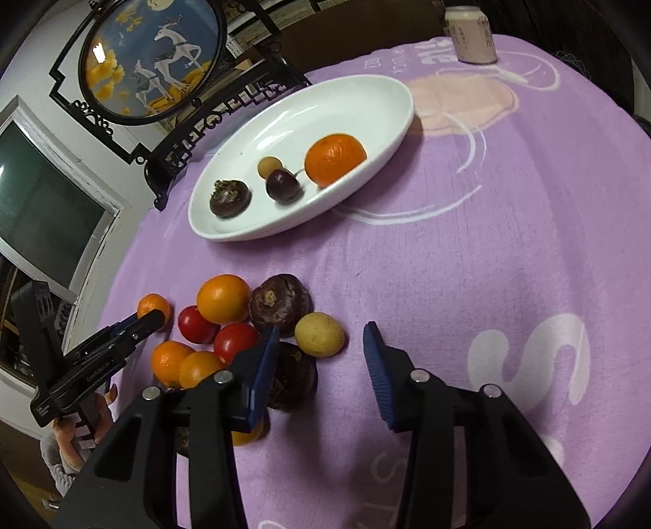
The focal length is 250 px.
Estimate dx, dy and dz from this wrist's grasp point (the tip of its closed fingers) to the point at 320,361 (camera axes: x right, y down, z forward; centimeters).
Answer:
(-0.2, 1.8, 0.4)

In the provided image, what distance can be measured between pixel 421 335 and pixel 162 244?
1.229ft

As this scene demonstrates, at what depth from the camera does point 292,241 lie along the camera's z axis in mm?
191

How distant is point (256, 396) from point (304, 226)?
140 millimetres

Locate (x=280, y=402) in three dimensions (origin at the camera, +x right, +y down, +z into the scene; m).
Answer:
(-0.022, 0.071, 0.114)

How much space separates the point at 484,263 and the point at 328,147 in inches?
4.93

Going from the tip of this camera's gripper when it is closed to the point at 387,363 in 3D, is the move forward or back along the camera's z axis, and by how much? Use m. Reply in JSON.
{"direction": "back", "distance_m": 0.044}

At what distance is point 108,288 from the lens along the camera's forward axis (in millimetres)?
926

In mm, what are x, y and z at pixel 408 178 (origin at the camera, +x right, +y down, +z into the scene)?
(63, -64, 169)

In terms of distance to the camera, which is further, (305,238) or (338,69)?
(338,69)

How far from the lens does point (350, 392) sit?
0.385ft

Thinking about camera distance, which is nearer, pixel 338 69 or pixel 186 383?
pixel 186 383

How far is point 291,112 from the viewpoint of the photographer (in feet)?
0.979

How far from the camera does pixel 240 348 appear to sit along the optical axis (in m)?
0.136

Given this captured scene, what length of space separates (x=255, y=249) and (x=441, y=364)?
0.166m

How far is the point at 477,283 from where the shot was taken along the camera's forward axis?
11.3 cm

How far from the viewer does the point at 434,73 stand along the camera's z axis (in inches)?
9.28

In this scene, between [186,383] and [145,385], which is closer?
[186,383]

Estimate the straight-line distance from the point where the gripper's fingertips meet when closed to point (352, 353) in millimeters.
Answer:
18

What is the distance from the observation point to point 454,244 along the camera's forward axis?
0.129 meters

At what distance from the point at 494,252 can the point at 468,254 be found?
1.6cm

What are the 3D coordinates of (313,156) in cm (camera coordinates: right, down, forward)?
(-0.6, -7.9, 17.1)

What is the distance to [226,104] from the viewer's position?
0.384m

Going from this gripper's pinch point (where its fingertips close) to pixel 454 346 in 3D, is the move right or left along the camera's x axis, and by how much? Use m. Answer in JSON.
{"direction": "right", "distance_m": 0.063}

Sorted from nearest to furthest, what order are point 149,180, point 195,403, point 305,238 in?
point 195,403
point 305,238
point 149,180

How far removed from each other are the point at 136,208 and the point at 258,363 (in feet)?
4.736

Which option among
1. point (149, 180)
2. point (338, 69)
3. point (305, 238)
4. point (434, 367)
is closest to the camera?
point (434, 367)
